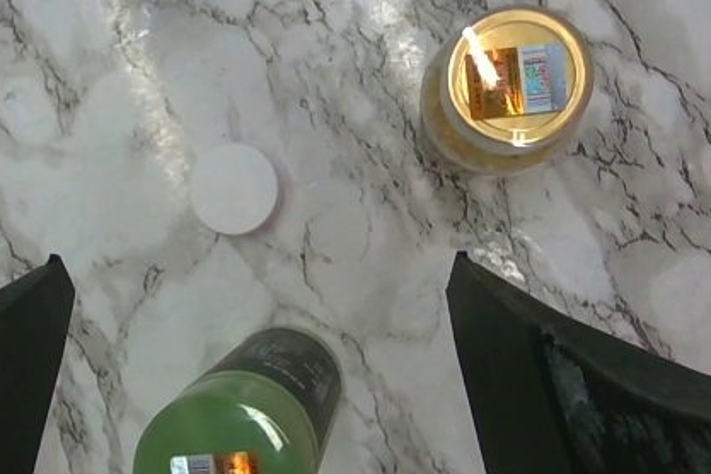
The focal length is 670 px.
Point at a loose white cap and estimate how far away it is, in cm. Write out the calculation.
Position in the image: (236, 188)
Edge pixels: (235, 142), (235, 234)
Size in pixels = 234 - 142 = 92 px
Physical size: about 3.8 cm
Depth = focal length * physical size / size in pixels = 670 * 3.8 / 92 = 27.7 cm
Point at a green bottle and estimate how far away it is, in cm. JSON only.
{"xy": [234, 473], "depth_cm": 18.0}
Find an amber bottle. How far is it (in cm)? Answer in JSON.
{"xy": [508, 89], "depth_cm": 17.9}
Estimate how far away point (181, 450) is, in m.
0.183
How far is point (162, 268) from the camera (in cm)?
29.6
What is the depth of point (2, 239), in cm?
31.1
